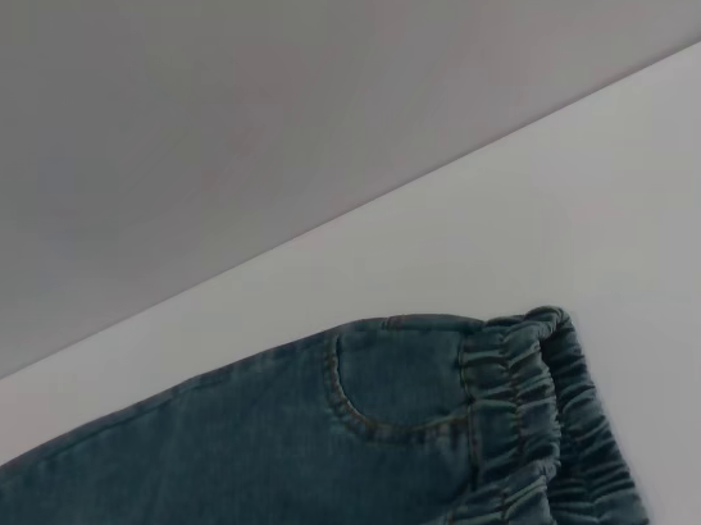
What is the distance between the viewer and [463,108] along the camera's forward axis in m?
0.45

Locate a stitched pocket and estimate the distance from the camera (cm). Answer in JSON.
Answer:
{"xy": [397, 392], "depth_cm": 38.5}

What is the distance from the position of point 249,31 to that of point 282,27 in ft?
0.05

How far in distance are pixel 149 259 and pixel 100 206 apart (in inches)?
2.27

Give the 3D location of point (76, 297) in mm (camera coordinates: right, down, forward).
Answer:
(-187, 24, 538)

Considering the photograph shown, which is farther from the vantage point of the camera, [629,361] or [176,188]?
[176,188]

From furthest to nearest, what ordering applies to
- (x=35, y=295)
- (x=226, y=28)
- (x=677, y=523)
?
(x=35, y=295), (x=226, y=28), (x=677, y=523)

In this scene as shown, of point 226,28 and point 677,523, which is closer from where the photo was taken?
point 677,523

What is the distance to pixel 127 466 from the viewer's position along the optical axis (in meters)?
0.46

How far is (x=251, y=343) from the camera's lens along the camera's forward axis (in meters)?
0.48

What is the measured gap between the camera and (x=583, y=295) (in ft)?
1.24

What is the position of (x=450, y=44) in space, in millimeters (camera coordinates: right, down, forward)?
(53, -116, 412)

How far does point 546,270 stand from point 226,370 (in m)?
0.20

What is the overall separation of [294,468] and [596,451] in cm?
15.2

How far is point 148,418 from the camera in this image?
0.48 metres

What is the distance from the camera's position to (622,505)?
0.30 meters

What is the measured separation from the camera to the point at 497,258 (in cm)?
41.9

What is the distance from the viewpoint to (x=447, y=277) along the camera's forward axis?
1.410ft

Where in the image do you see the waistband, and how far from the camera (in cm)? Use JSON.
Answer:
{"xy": [532, 450], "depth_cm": 32.6}
